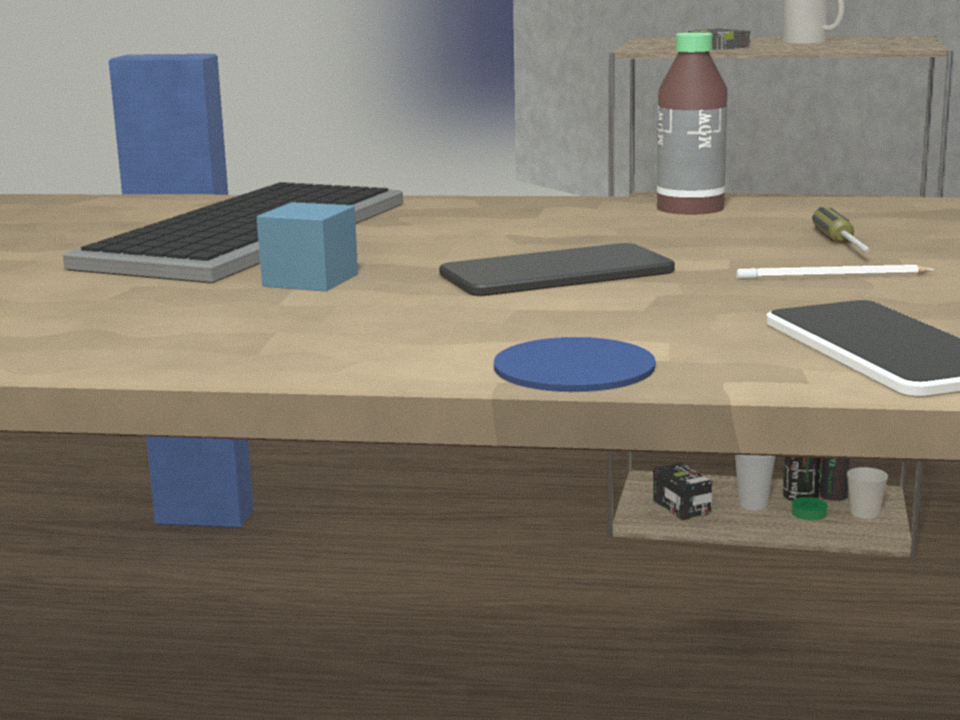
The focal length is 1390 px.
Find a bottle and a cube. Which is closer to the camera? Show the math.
Bottle: at (692, 131), depth ≈ 115.0 cm
Cube: at (307, 246), depth ≈ 94.6 cm
Compare the depths: 94.6 < 115.0
Closer: cube
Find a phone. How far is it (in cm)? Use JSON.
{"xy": [877, 344], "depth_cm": 77.5}
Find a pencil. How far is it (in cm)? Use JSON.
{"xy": [831, 272], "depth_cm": 95.0}
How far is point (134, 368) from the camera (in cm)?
79.3
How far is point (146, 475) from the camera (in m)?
3.020
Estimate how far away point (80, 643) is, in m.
2.309
